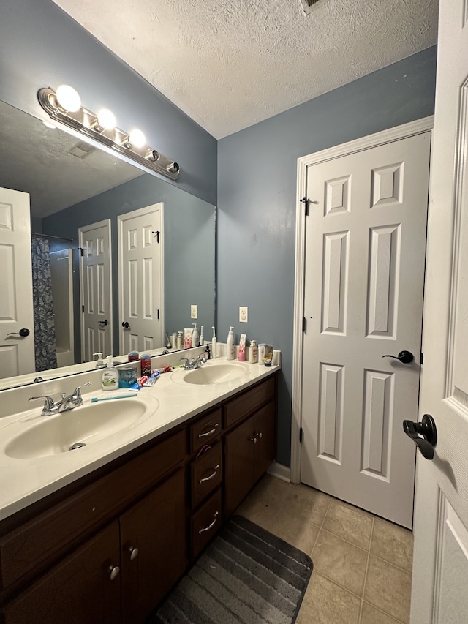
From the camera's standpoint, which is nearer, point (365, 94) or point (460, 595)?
point (460, 595)

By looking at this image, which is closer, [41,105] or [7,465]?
[7,465]

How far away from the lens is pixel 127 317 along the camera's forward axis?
1.44m

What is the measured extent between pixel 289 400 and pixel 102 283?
1.42 metres

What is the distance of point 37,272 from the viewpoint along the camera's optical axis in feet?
3.46

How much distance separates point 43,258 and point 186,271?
2.93 feet

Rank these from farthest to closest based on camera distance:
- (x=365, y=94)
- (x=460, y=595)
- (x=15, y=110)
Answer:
(x=365, y=94) → (x=15, y=110) → (x=460, y=595)

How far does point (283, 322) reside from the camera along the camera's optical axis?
1.71 metres

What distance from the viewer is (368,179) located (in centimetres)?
137

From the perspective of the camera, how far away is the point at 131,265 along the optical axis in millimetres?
1456

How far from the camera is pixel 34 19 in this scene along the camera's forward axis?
98 centimetres

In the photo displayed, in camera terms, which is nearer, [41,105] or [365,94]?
[41,105]

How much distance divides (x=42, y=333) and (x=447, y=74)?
159 cm

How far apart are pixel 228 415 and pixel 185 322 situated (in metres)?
0.81

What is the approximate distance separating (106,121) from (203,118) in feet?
2.63

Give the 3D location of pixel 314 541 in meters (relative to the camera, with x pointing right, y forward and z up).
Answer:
(0.43, 1.30, -1.23)

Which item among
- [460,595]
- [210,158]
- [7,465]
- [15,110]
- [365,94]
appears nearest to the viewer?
[460,595]

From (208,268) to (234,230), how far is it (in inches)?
14.2

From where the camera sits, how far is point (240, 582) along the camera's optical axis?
1103 mm

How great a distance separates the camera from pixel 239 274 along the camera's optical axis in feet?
6.14

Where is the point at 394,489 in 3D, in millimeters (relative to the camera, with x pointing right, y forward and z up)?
(920, 1392, -1018)

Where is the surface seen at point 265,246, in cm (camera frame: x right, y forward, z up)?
(22, 174, 47)

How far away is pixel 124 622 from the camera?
2.66ft
